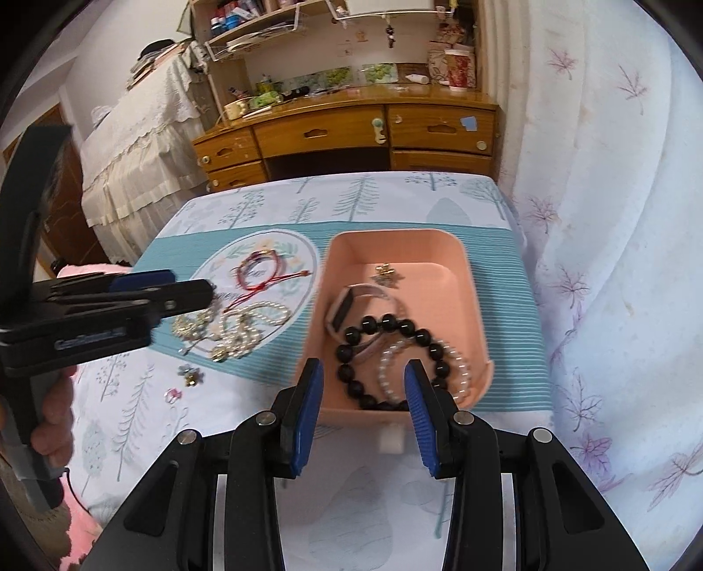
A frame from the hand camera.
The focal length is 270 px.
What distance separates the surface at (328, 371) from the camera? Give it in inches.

Around 8.6 inches.

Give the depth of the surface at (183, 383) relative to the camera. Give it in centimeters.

About 23.4 centimeters from the camera.

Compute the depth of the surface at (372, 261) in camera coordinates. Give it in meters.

Estimated at 0.293 meters.

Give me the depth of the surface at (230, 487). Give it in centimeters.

It's roughly 4.7 centimeters from the lens.

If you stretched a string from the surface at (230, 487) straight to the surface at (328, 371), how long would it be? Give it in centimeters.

The distance is about 17.3 centimeters.

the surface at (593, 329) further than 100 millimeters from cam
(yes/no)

Yes

